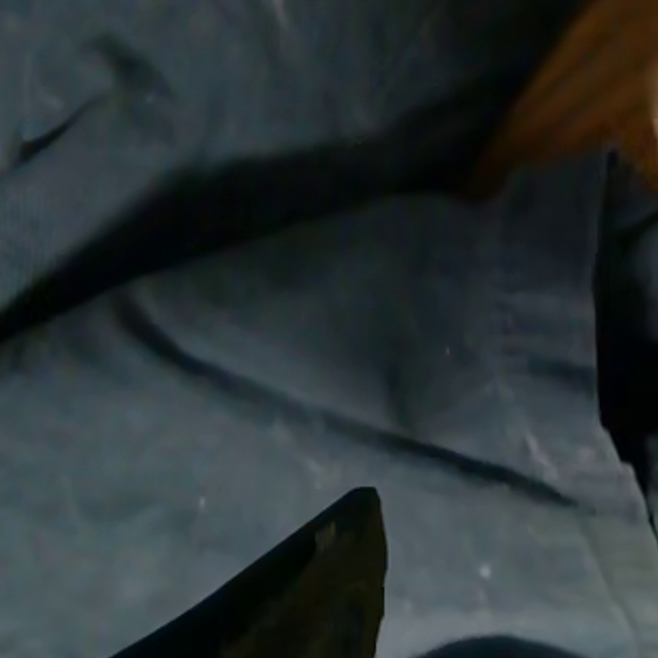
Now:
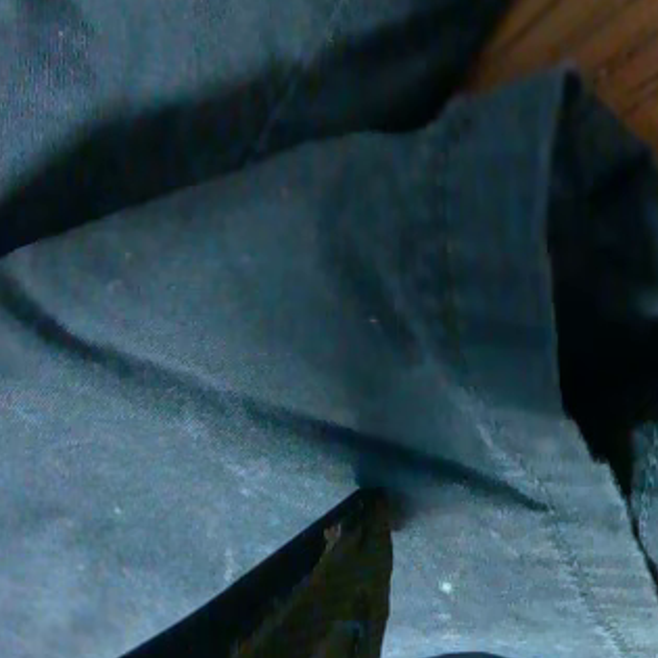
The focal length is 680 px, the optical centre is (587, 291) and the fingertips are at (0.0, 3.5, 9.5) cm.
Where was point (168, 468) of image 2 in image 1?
[252, 467]
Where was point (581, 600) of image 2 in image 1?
[602, 581]
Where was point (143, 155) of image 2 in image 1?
[216, 199]
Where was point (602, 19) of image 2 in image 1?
[614, 83]
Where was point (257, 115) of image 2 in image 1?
[319, 164]
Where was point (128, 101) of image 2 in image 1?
[205, 155]
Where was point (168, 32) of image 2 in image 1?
[242, 98]
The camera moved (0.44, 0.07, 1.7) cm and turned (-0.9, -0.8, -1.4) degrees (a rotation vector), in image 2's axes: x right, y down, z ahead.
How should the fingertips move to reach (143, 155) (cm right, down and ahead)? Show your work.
In image 1: (216, 199)
Lens distortion: small
With the camera's turn undone = (216, 199) rotated by (0.9, 0.8, 1.4) degrees = (230, 180)
Disparity in x = 230 - 143 = 87 px
Pixels from centre = 230 - 587 = -357 px
Depth = (focal length · move right - pixels from centre · move ahead) / disparity = (680 · 0.44 - (-357) · 1.7) / 87 = (299.2 - (-606.9)) / 87 = 906.1 / 87 = 10.4 cm
Right of the camera = (x - centre x) · depth / focal length = (143 - 587) · 10.4 / 680 = -6.8 cm
Down from the camera = (y - centre y) · depth / focal length = (155 - 291) · 10.4 / 680 = -2.1 cm
Offset = (right, down, depth) - fingertips = (-6.8, -2.1, 10.4) - (0.0, 3.5, 9.5) = (-6.8, -5.6, 0.9) cm
Is that point where the fingertips would close? no
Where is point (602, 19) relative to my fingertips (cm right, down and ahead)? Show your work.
In image 1: (614, 83)
Lens distortion: small
With the camera's turn undone = (614, 83) rotated by (0.9, 0.8, 1.4) degrees = (629, 72)
Disparity in y = 72 - 19 = 53 px
Pixels from centre = 72 - 291 = -219 px
Depth = (focal length · move down - pixels from centre · move ahead) / disparity = (680 · 0.07 - (-219) · 1.7) / 53 = (47.6 - (-372.3)) / 53 = 419.9 / 53 = 7.9 cm
Right of the camera = (x - centre x) · depth / focal length = (602 - 587) · 7.9 / 680 = 0.2 cm
Down from the camera = (y - centre y) · depth / focal length = (19 - 291) · 7.9 / 680 = -3.2 cm
Offset = (right, down, depth) - fingertips = (0.2, -3.2, 7.9) - (0.0, 3.5, 9.5) = (0.2, -6.7, -1.6) cm
Is that point where the fingertips would close? no
